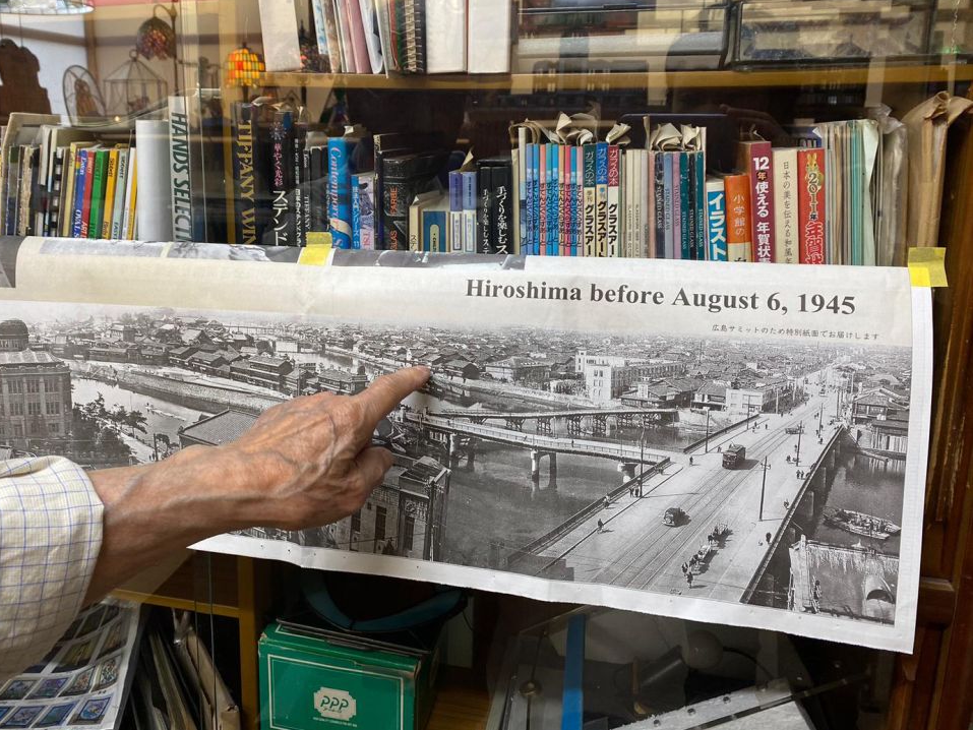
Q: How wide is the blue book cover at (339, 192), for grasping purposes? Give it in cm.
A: Maybe 2.0 cm.
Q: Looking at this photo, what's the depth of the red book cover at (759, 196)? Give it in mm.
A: It's 844 mm away.
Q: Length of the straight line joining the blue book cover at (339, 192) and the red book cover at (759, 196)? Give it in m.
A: About 0.355 m, straight-line.
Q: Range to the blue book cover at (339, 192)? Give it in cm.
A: I'd say 94.1 cm.
